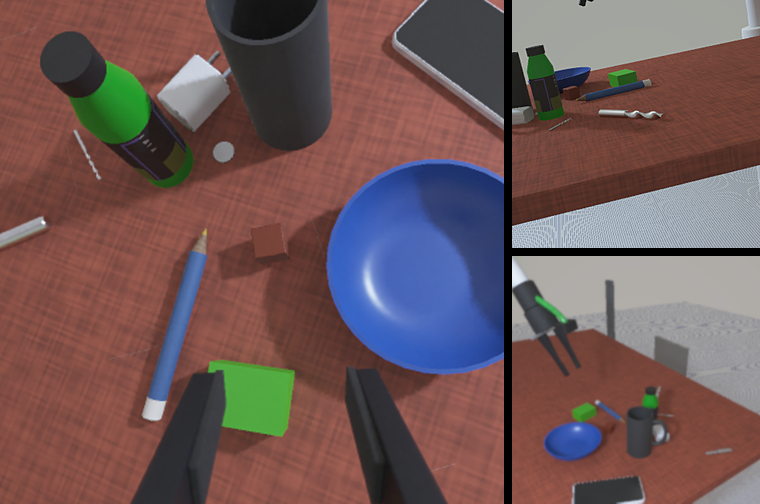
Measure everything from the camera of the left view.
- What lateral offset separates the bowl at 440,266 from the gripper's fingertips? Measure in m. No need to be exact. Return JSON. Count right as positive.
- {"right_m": 0.11}
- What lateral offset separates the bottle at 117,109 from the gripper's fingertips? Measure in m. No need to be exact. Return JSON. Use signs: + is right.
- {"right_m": -0.10}
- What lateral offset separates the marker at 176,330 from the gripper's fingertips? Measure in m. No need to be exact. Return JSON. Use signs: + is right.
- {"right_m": -0.08}
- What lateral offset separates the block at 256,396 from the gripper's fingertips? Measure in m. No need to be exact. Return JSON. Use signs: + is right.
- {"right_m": -0.02}
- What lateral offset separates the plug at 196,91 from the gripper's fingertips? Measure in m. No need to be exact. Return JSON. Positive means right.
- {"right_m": -0.07}
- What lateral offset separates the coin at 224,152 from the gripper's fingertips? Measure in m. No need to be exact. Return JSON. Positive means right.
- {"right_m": -0.05}
